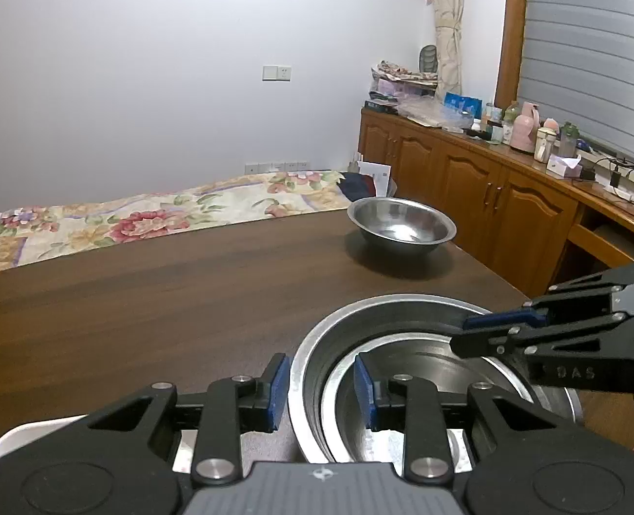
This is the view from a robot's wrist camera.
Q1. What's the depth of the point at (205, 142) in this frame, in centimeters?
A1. Around 196.3cm.

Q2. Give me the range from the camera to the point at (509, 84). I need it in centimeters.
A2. 162.1cm or so.

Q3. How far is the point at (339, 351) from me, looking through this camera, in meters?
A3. Approximately 0.214m.

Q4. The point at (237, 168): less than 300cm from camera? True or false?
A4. True

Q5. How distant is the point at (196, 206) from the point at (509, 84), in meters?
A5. I get 1.689m.

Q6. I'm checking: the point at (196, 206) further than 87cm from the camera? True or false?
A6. True

